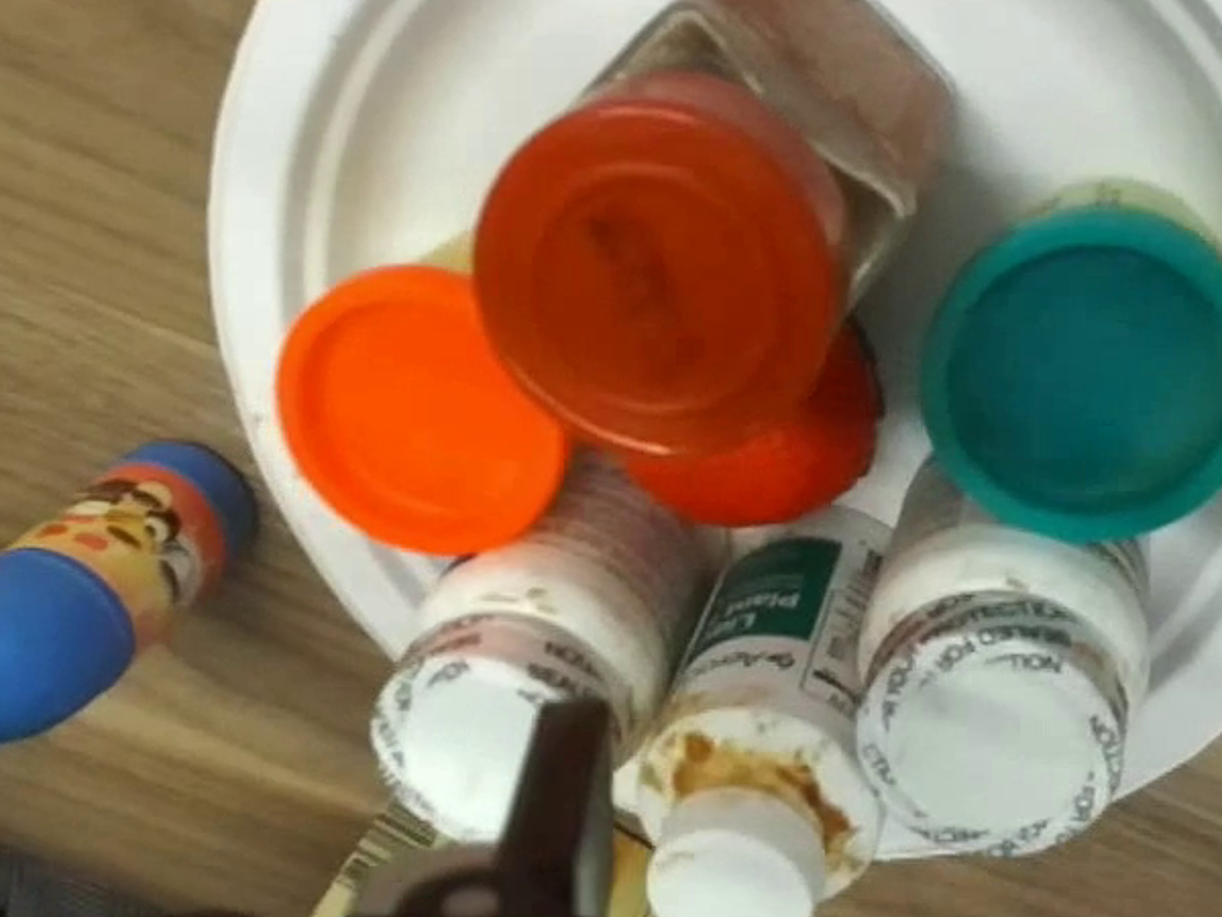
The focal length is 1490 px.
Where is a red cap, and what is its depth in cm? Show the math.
Pixel: (432, 455)
Edge pixels: (333, 292), (492, 547)
Size in the image = √((492 - 333)² + (547 - 292)²) = 301 px
Real size ≈ 5.0 cm
Distance from the camera = focal length × real size / size in the image = 1490 × 5.0 / 301 = 24.8 cm
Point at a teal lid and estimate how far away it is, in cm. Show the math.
Pixel: (1094, 373)
Edge pixels: (1026, 225), (1160, 527)
Size in the image = √((1160 - 1026)² + (527 - 225)²) = 330 px
Real size ≈ 5.0 cm
Distance from the camera = focal length × real size / size in the image = 1490 × 5.0 / 330 = 22.6 cm
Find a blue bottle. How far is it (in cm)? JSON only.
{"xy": [62, 608], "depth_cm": 27.7}
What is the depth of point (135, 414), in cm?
32.8
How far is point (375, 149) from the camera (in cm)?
27.8
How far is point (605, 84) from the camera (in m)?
0.182
